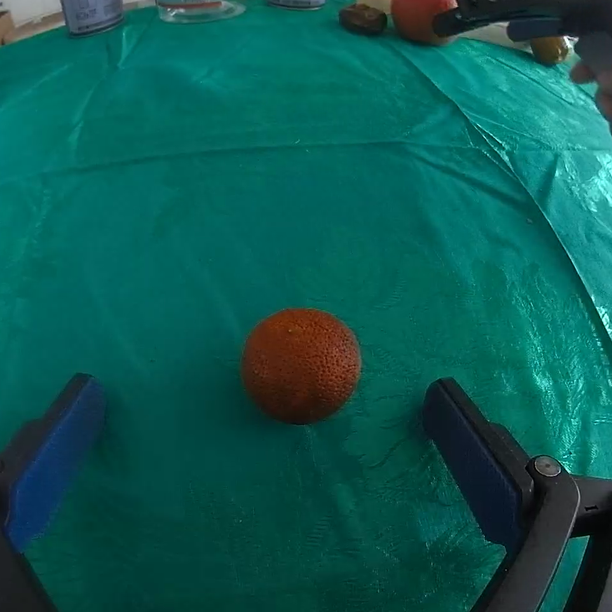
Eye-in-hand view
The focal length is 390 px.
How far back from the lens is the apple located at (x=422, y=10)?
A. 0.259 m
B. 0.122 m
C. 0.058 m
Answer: A.
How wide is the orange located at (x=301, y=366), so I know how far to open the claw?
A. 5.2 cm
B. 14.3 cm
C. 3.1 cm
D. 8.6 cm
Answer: C.
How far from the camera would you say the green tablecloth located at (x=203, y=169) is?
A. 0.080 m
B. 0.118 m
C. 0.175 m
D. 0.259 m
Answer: C.
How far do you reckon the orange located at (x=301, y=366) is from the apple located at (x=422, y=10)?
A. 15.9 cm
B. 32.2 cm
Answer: B.
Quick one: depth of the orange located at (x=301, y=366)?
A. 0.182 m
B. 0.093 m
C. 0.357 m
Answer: B.
